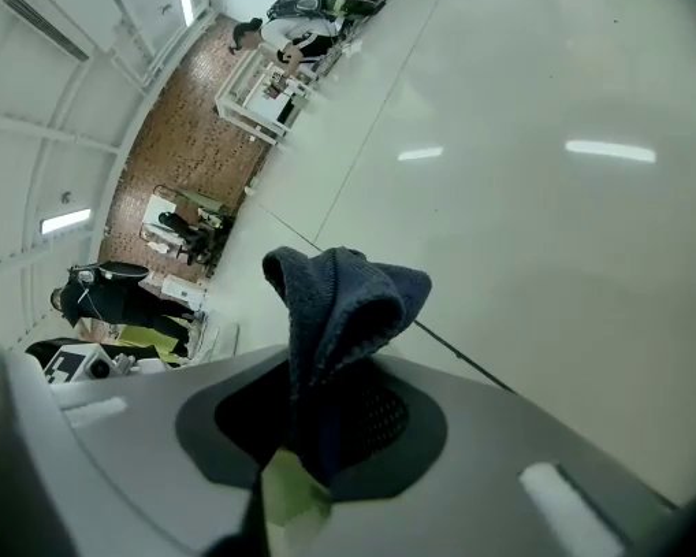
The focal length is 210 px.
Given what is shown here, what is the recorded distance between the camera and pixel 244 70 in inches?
45.62

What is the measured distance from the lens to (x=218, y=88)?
7.496 ft

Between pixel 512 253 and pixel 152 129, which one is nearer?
pixel 512 253

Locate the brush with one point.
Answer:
[290, 497]

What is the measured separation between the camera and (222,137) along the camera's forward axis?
8.918 feet

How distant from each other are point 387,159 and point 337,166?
0.15 metres

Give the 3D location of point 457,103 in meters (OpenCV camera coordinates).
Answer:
(0.116, -0.168, 0.153)

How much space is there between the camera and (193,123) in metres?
2.38

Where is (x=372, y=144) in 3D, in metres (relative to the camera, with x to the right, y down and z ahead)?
(0.040, -0.192, 0.263)

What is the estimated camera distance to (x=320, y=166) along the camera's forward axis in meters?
0.41

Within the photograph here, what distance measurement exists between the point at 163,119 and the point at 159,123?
10.6cm

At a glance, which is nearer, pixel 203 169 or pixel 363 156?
pixel 363 156

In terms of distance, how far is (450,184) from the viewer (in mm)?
148

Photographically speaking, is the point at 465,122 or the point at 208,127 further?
the point at 208,127

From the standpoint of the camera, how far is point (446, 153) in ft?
0.51

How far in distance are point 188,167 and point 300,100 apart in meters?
2.84

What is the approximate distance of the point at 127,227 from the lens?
2.45m

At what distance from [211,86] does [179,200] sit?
2193 mm
